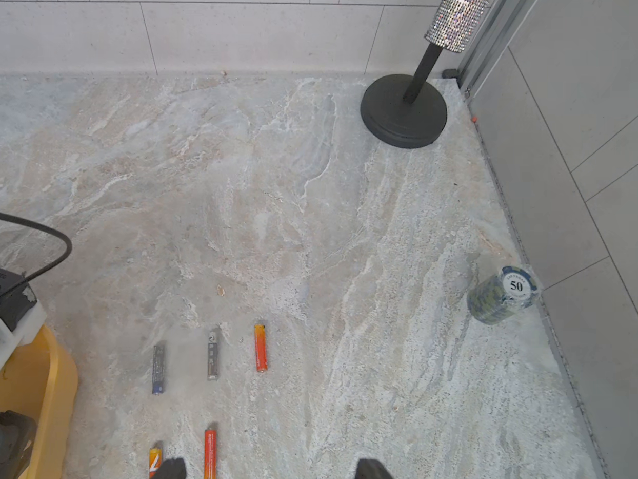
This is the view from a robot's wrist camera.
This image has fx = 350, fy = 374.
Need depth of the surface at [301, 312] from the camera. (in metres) 0.358 metres
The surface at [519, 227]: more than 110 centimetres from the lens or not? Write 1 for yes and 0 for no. 0
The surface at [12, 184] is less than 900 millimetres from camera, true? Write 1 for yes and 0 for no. 1
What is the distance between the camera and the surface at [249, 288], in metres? 0.360 metres
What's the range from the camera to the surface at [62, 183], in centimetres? 38.1 centimetres
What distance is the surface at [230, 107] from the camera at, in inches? 18.7 inches
